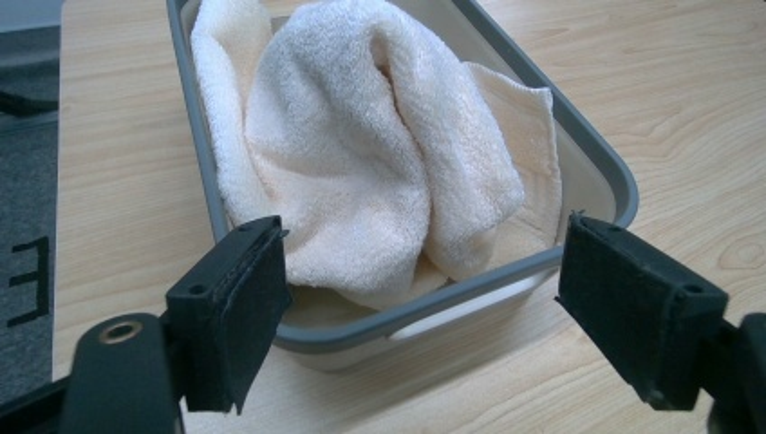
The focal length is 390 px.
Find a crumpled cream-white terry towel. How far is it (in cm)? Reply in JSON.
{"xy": [362, 136], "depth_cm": 16.8}
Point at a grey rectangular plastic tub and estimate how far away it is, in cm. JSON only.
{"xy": [591, 154], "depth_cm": 20.7}
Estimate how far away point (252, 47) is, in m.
0.265
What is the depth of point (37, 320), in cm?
77.1
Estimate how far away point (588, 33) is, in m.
0.425
